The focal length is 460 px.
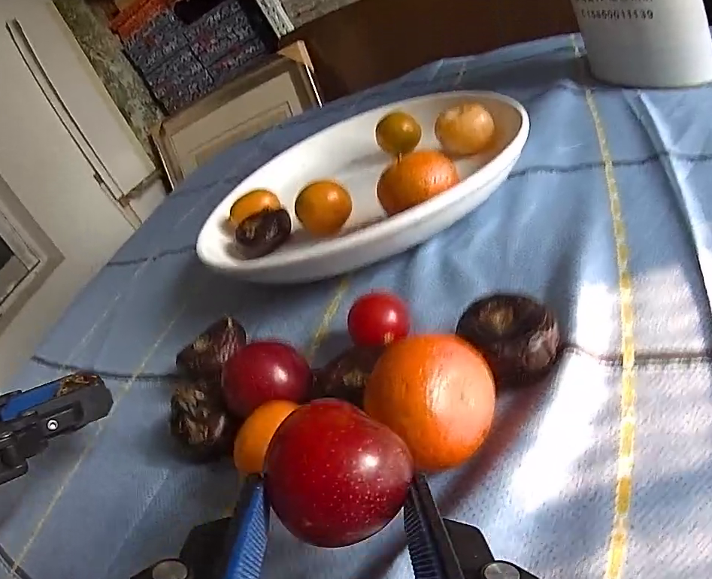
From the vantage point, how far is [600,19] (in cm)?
32.8

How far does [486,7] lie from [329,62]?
1.517 ft

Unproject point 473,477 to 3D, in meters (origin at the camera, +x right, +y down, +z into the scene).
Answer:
(0.040, 0.062, 0.142)

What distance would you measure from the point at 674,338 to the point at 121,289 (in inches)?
19.80

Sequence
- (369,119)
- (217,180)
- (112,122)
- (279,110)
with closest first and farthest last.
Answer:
(369,119)
(217,180)
(279,110)
(112,122)

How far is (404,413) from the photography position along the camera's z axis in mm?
135

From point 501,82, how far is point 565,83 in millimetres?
89

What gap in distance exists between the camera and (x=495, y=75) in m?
0.499

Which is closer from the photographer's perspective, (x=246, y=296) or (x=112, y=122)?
(x=246, y=296)

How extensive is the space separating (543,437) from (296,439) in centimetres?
8.7

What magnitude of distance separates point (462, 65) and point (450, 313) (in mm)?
506

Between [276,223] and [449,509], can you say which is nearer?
[449,509]

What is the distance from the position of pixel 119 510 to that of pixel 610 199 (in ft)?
1.048

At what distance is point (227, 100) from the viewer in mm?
1327

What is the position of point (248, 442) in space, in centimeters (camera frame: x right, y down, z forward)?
(-3.9, 5.5, 15.9)

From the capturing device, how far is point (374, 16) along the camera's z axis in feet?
3.609

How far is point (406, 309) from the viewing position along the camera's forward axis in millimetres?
209

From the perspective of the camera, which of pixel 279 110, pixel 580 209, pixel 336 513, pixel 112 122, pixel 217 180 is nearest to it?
pixel 336 513

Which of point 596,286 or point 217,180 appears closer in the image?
point 596,286

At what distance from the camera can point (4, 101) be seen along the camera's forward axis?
41.62 inches

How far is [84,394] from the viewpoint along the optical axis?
0.677ft

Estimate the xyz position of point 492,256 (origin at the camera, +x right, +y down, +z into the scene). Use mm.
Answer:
(71, -18, 234)

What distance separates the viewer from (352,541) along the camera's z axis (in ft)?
0.326
